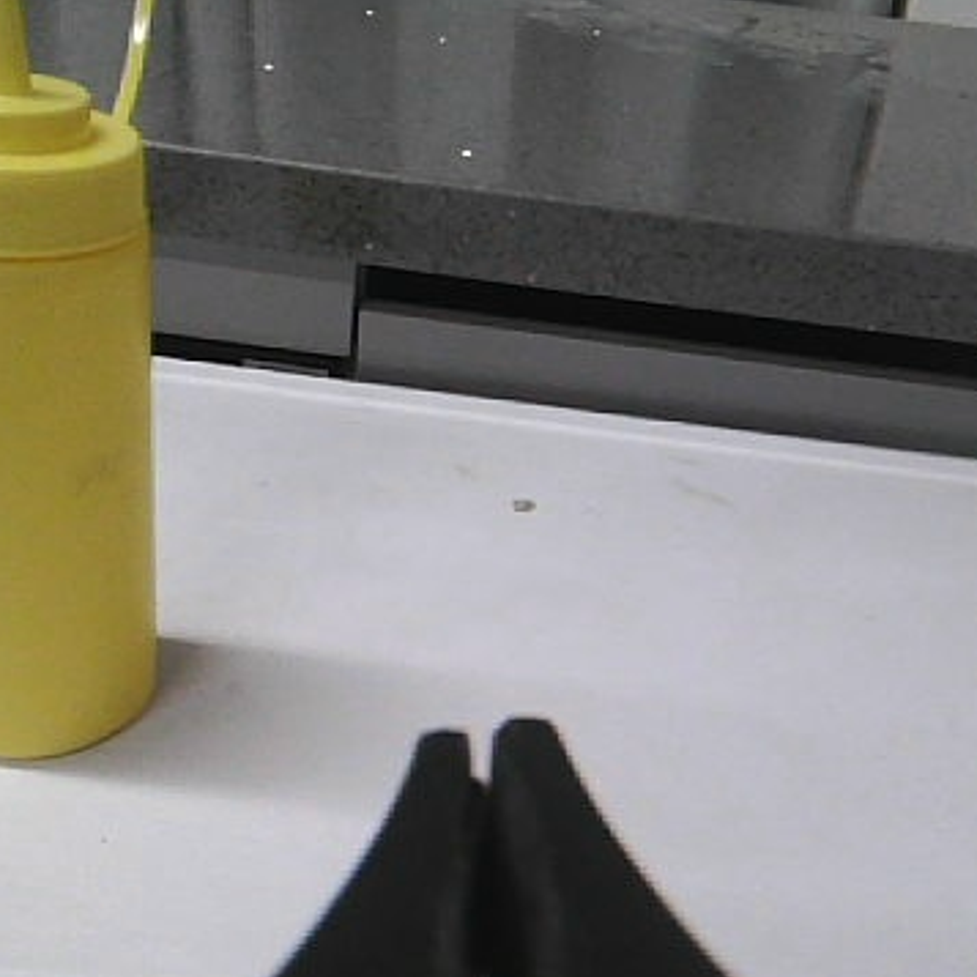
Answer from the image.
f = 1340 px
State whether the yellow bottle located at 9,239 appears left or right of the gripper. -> left
